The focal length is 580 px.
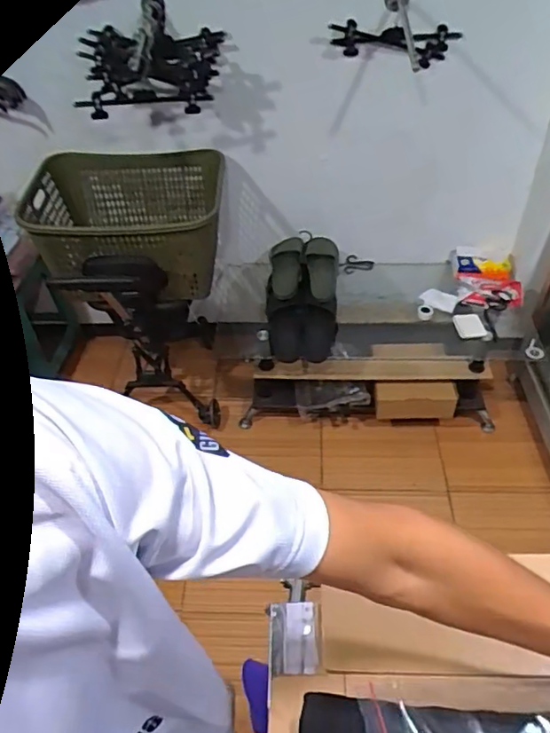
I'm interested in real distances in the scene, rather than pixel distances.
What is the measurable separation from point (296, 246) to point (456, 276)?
559 millimetres

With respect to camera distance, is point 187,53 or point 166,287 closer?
point 187,53

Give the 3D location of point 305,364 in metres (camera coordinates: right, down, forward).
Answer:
(0.097, -0.007, 1.820)

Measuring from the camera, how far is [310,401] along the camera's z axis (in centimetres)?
191.6

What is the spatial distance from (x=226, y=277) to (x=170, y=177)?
44.2 cm

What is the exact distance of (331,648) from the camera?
56.7cm

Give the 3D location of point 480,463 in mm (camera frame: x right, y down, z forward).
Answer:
(678, 321, 1902)

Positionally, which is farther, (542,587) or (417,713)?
(417,713)

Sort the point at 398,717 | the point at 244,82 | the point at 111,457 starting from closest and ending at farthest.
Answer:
1. the point at 111,457
2. the point at 398,717
3. the point at 244,82

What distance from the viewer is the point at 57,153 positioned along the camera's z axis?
5.805 feet

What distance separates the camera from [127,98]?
4.901 ft

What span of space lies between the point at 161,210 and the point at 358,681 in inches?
64.71

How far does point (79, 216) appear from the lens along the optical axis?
183.8cm

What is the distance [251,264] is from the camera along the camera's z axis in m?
2.065

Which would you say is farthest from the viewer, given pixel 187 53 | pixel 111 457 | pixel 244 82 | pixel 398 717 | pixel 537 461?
pixel 537 461

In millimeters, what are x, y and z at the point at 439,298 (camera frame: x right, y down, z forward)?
(545, -225, 1907)

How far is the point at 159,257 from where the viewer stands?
157.7 cm

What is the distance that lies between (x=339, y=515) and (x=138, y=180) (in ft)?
5.558

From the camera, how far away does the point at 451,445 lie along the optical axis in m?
1.946

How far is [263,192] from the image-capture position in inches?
73.82

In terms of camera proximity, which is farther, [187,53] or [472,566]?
[187,53]

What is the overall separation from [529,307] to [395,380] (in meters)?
0.578

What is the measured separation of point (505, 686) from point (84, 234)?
1389 mm
